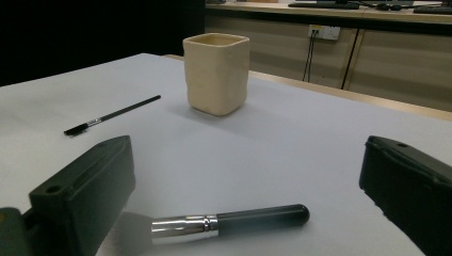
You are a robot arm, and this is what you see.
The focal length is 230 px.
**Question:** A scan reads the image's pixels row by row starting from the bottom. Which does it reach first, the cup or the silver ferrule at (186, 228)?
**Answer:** the silver ferrule

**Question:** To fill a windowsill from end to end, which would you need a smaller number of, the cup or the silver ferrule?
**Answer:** the cup

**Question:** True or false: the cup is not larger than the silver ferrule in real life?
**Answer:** false

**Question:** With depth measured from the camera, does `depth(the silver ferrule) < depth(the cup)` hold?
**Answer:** yes

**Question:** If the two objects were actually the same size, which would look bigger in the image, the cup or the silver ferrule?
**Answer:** the silver ferrule

